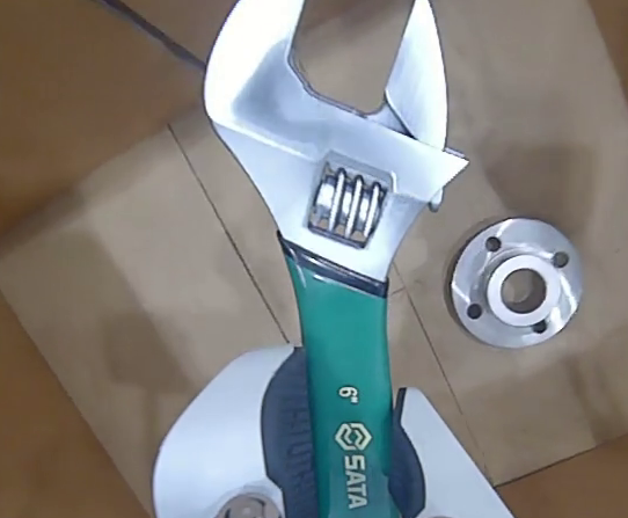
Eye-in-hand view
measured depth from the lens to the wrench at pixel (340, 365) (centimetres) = 12.0
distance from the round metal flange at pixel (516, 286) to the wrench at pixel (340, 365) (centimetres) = 16.0
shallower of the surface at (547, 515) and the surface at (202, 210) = surface at (547, 515)
